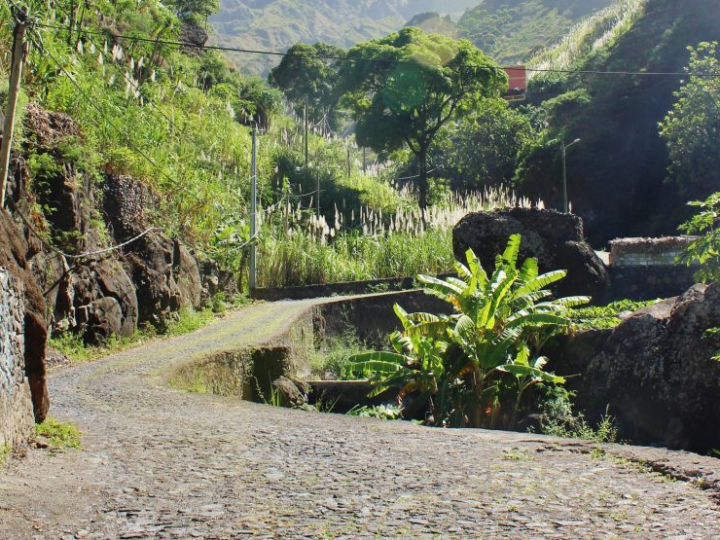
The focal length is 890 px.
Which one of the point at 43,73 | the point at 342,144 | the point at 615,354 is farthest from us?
the point at 342,144

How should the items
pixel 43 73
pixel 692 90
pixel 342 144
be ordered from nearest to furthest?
pixel 43 73 < pixel 692 90 < pixel 342 144

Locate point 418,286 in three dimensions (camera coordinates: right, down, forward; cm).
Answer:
(146, 41, 2206)

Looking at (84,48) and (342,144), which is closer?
(84,48)

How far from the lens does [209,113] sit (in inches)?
1081

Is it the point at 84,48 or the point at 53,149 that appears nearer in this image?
the point at 53,149

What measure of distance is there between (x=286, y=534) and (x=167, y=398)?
176 inches

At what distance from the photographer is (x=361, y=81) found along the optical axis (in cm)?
4041

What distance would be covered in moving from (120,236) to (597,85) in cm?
3751

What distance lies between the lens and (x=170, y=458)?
5.89 m

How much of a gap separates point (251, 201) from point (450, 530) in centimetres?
1925

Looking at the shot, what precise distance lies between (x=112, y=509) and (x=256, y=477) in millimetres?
999

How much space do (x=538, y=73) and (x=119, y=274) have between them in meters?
50.8

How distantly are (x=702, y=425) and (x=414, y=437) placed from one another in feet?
15.8

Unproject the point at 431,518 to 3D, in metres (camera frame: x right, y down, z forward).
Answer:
(0.37, 1.28, 4.57)

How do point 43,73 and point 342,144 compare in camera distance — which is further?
point 342,144

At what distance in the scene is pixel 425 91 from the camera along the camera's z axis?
3877 cm

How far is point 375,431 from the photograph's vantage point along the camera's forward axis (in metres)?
7.04

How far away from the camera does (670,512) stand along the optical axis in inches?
184

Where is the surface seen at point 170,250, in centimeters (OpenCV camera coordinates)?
(-332, -34, 1565)

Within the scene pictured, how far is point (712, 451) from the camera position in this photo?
9.71 meters

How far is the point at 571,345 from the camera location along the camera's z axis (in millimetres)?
12502

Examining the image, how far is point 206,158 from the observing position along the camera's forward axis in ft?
73.1
